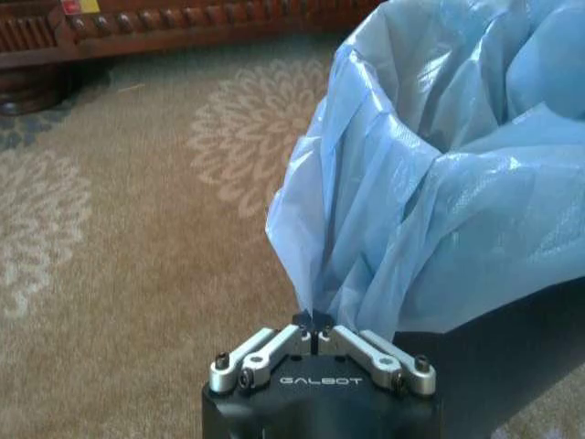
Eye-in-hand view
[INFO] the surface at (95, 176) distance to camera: 0.520 meters.
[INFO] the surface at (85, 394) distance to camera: 0.329 meters.
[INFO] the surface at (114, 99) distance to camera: 0.656 meters.
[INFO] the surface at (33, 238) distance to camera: 0.442 meters.
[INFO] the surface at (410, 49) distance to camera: 0.241 meters.
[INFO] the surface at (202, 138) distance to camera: 0.588 meters.
